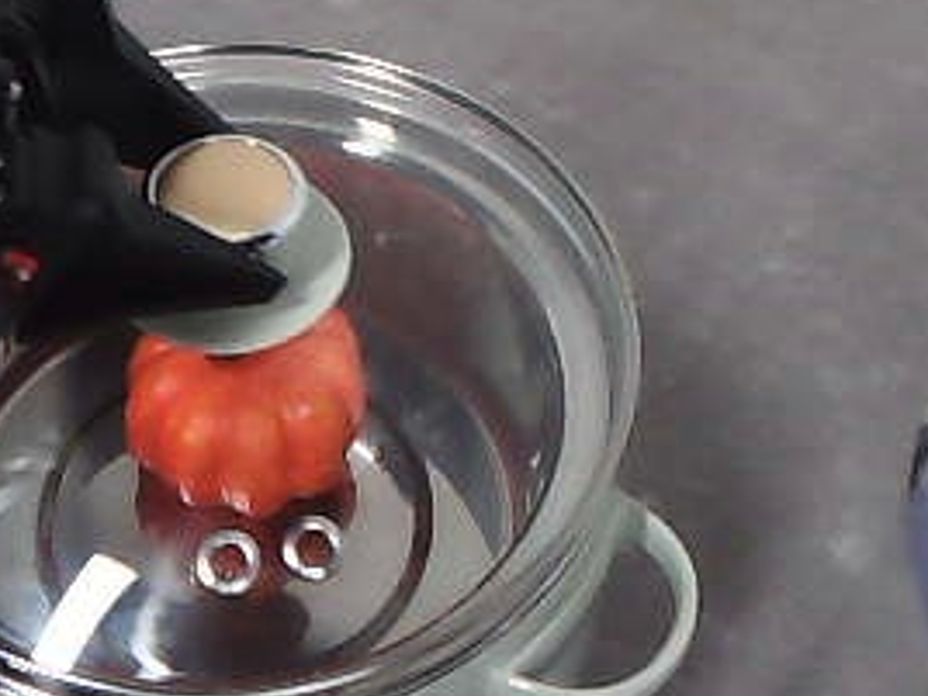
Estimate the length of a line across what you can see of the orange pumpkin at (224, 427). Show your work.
Actual size ≈ 7.8 cm
Edges: (131, 441), (367, 407)
Apparent size = √((367 − 131)² + (441 − 407)²) = 238 px
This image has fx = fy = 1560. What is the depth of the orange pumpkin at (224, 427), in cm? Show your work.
Depth = focal length × actual size ÷ apparent size = 1560 × 7.8 ÷ 238 = 51.1 cm
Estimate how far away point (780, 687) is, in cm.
54.7
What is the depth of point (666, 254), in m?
0.687
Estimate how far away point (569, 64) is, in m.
0.772
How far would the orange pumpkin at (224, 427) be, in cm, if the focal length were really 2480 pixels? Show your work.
Depth = focal length × actual size ÷ apparent size = 2480 × 7.8 ÷ 238 = 81.3 cm
